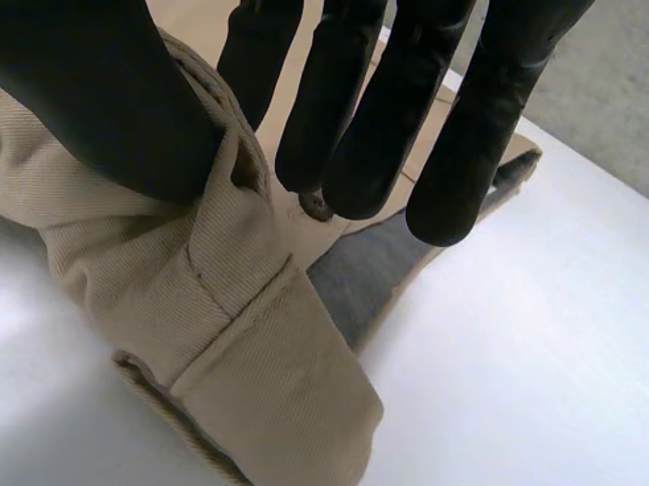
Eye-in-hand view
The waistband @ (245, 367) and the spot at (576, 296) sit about 24 cm from each other.
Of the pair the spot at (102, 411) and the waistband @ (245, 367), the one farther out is the spot at (102, 411).
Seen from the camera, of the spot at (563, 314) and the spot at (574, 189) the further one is the spot at (574, 189).
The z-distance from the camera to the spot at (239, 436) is 12 cm.
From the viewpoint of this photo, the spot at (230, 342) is 11 cm away.
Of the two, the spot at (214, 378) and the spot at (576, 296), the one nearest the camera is the spot at (214, 378).
